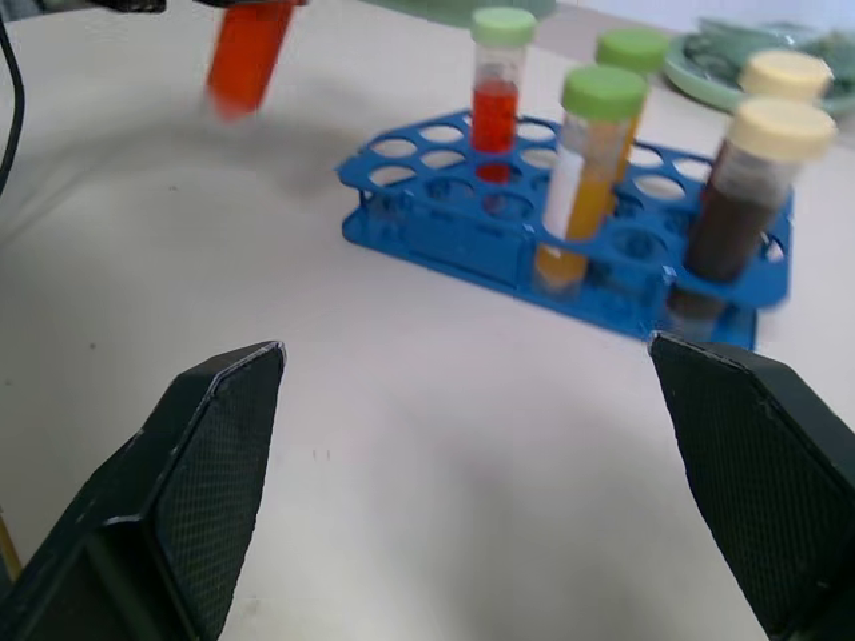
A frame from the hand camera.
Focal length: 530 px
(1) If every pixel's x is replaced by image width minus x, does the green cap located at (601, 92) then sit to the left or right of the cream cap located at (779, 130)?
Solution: right
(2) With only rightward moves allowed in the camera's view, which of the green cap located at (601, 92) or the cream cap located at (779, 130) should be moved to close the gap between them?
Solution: the green cap
